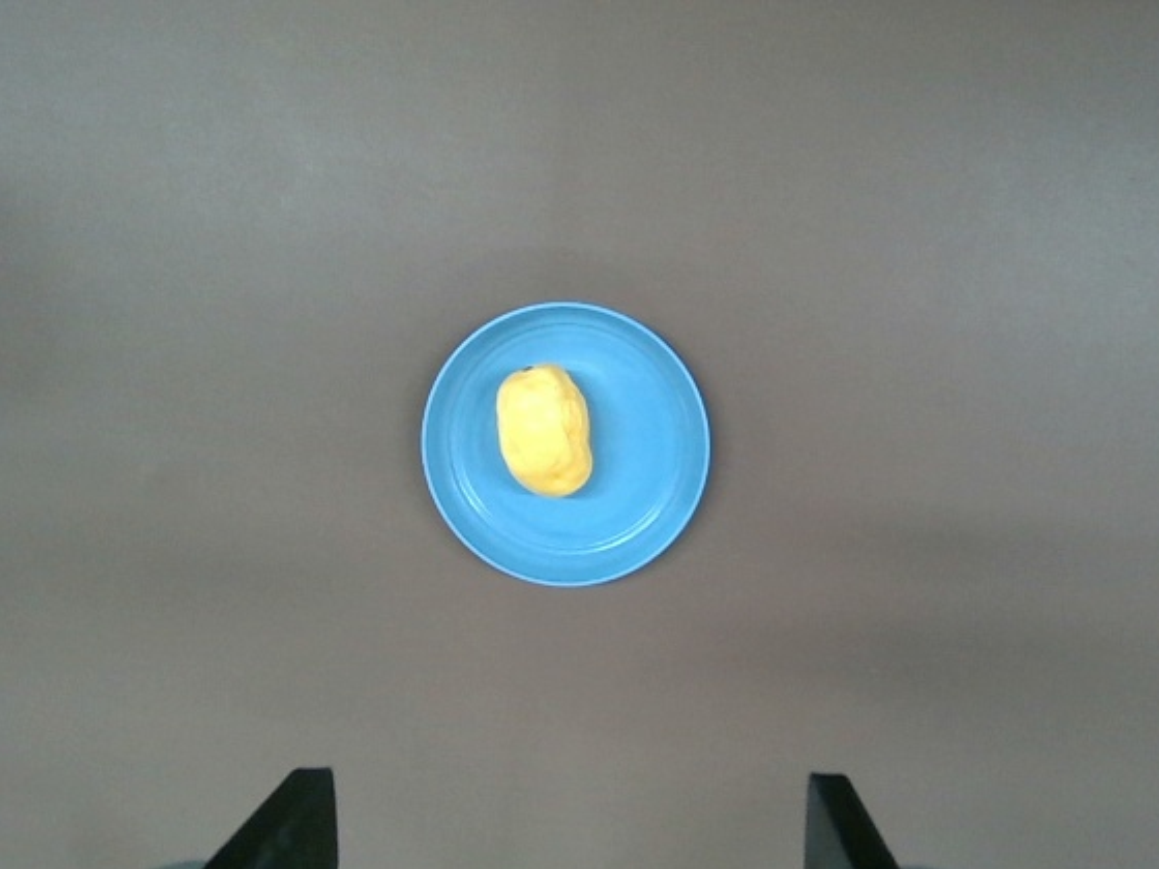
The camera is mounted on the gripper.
**Question:** Check whether the plate at [592, 536] measures more than 0.1 metres from side to side.
**Answer:** Yep

**Question:** Checking: how far is the plate at [592, 536] from my camera right now, in m? Digits only.
**Answer:** 0.583

